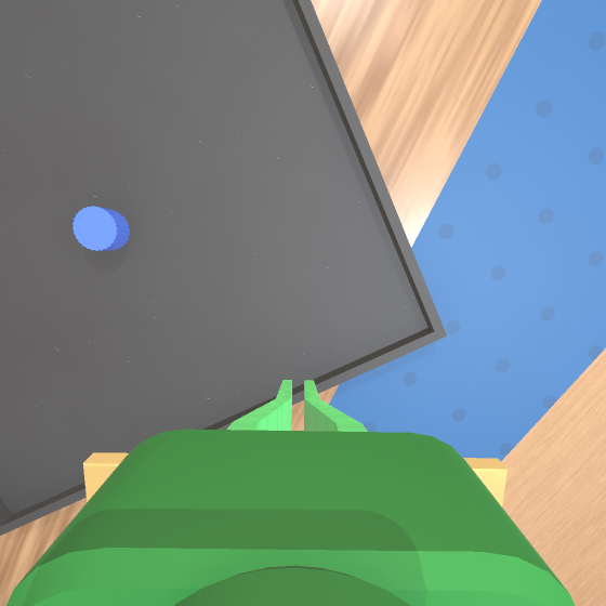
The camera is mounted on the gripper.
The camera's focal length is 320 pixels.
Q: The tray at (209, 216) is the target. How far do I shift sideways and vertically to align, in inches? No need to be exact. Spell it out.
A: Two inches left; three inches up.
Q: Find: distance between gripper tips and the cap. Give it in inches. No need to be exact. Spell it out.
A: Five inches.
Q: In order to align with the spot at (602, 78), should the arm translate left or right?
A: Right.
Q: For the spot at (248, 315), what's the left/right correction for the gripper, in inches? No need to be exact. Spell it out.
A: One inch left.
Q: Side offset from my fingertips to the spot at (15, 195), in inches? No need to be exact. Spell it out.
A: Six inches left.
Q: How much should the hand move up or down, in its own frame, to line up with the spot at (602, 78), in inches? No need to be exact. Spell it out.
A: Six inches up.
